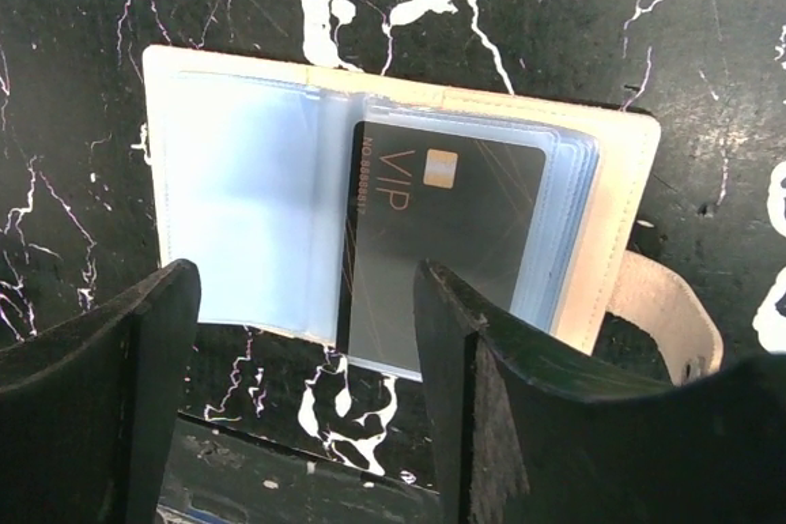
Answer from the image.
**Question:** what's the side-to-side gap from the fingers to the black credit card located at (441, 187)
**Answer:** Right: 1.6 inches

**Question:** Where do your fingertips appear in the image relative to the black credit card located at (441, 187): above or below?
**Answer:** Below

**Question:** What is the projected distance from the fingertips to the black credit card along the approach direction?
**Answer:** 1.4 inches

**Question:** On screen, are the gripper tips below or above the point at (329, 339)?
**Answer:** Above

